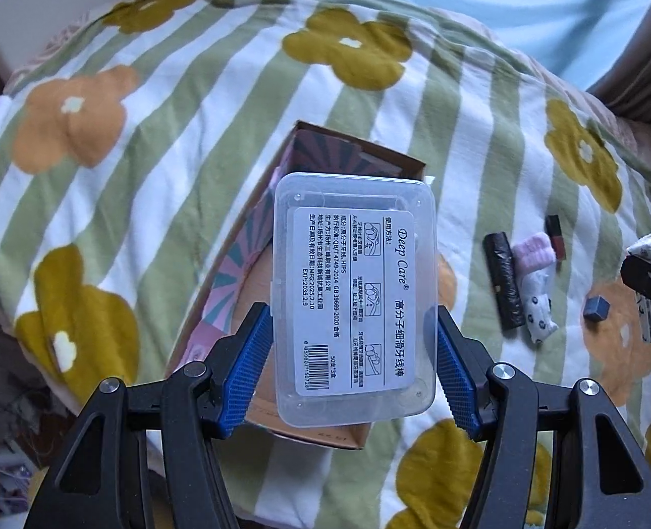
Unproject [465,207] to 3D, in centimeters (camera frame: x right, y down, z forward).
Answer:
(21.9, -8.6, 44.6)

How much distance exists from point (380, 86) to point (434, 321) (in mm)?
502

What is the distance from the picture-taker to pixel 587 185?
44.9cm

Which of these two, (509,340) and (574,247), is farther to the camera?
(574,247)

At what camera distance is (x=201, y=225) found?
38.2cm

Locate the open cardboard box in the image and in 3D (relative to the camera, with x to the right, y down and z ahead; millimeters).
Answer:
[249,276], at (-93, 15, 370)

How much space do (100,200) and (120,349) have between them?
21.7cm

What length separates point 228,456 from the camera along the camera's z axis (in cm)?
28.8

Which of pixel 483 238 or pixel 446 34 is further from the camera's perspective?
pixel 446 34

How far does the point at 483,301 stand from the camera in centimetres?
40.4

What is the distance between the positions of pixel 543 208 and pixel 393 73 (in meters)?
0.367

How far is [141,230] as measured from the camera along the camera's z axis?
0.362 meters

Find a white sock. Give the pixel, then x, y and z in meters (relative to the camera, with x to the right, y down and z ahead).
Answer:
(540,317), at (0.307, 0.085, 0.369)

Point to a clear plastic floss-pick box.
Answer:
[354,296]

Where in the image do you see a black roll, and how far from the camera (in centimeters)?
(504, 286), 39.9 centimeters

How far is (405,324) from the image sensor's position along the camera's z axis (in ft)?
0.296

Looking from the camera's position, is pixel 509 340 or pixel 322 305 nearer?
pixel 322 305

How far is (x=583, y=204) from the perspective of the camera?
1.414ft

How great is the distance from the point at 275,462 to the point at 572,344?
0.484m

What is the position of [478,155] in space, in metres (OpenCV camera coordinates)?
(0.260, -0.182, 0.461)

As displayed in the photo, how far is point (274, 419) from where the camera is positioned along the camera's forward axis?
0.250m
